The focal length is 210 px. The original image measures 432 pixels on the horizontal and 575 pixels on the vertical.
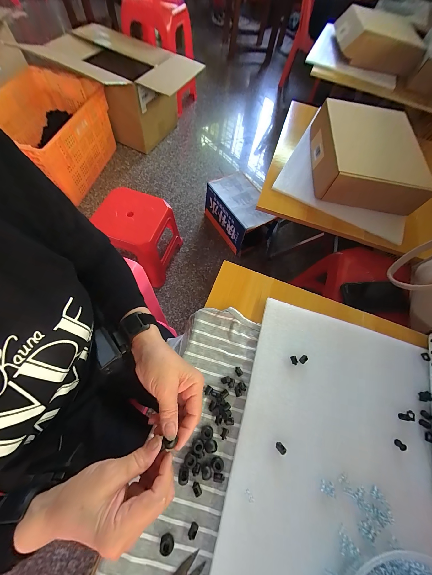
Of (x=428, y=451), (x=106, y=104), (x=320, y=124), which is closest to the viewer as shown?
(x=428, y=451)

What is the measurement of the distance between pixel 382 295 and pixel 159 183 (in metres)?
1.262

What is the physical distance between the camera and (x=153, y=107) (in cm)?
118.5

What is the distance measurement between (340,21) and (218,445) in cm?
172.9

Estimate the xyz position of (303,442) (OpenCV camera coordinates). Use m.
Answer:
(0.127, 0.227, 0.309)

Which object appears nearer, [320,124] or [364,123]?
[320,124]

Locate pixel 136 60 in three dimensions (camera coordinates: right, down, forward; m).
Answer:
(-0.424, -1.219, 1.136)

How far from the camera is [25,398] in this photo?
21.5 cm

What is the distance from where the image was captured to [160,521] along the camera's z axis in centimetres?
27.0

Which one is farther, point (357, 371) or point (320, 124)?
point (320, 124)

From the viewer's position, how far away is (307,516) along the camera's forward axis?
0.276 meters

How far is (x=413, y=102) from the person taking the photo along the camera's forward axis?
0.907m

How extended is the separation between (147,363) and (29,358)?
0.116 metres

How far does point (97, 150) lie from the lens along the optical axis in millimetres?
1220

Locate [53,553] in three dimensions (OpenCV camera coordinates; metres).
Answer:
(-0.473, 0.777, 0.618)

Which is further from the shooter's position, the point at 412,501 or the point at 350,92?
the point at 350,92

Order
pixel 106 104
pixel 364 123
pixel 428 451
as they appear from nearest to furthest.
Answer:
1. pixel 428 451
2. pixel 364 123
3. pixel 106 104

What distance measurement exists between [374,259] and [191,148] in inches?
53.64

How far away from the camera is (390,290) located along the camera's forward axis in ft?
1.813

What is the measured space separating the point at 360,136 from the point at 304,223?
2.003 ft

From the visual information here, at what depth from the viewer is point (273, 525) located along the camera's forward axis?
27.4 cm

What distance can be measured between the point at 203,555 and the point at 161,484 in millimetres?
142

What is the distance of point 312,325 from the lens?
0.379 m
